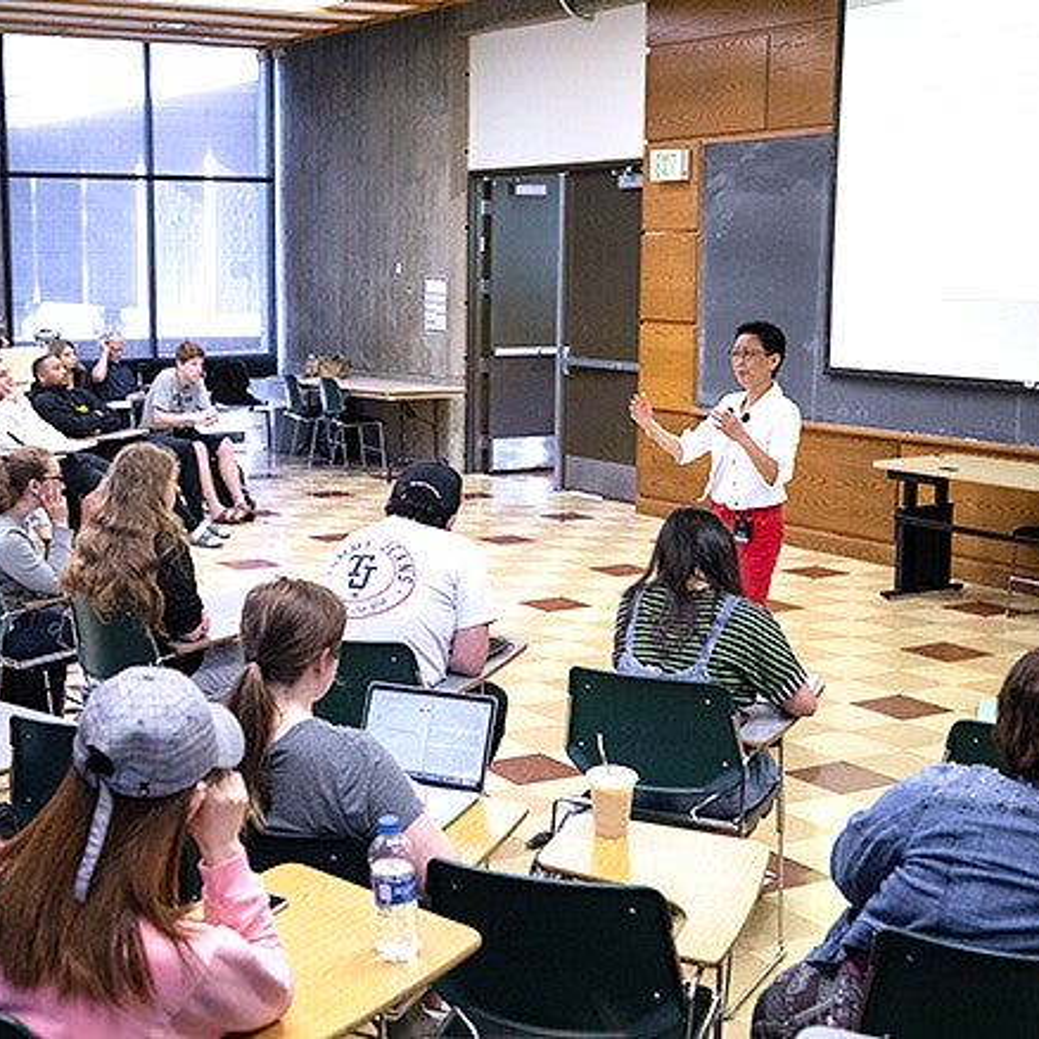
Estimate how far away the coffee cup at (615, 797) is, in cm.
324.0
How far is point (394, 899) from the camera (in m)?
2.480
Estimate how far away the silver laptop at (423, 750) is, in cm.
359.4
